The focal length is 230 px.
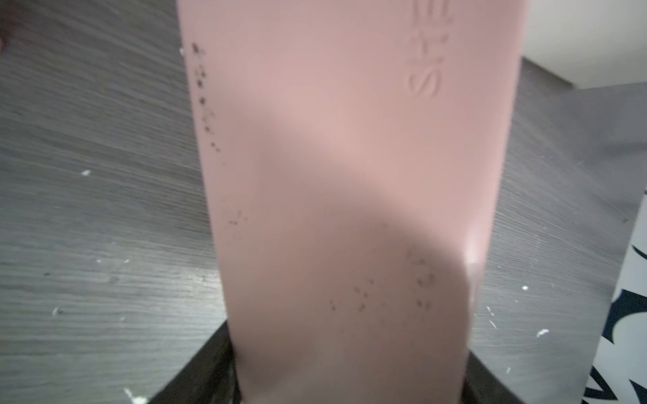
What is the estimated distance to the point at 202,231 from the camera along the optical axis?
132 mm

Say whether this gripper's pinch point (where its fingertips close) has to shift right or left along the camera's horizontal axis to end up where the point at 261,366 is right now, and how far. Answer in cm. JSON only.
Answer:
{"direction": "left", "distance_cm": 1.8}

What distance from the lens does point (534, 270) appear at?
31.1 centimetres

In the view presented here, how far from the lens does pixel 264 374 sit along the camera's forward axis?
6.0 cm

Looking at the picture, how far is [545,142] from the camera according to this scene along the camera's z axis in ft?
0.900

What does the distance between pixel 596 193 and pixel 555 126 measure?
0.194m

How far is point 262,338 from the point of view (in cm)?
5.8

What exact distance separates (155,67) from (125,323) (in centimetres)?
12.8

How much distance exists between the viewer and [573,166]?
0.318 m

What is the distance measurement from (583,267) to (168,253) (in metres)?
0.593

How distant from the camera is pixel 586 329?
43.7 centimetres

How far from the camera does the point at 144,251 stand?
0.399 ft

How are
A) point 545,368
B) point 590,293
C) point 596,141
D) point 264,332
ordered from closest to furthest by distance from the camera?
point 264,332 → point 596,141 → point 545,368 → point 590,293

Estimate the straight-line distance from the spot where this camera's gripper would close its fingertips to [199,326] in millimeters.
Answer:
95

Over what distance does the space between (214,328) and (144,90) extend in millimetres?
133

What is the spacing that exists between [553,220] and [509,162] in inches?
5.83

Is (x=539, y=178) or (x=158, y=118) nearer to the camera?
(x=158, y=118)

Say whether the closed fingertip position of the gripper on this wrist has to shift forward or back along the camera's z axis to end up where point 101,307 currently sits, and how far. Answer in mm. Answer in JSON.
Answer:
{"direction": "forward", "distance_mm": 22}

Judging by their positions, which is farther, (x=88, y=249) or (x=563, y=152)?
(x=563, y=152)

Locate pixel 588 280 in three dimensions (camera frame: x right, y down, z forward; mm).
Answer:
(465, 145, 405)

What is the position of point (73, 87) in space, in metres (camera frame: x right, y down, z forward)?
(-0.115, -0.045, 0.101)

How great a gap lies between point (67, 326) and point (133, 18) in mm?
145

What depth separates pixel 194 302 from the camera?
5.34 inches

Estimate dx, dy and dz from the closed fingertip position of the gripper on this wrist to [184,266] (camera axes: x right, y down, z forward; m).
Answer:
(-0.084, -0.011, 0.036)

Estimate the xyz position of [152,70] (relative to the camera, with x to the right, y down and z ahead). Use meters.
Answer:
(-0.088, -0.058, 0.112)

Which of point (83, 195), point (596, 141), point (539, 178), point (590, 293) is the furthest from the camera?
point (590, 293)

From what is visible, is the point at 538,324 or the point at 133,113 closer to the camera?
the point at 133,113
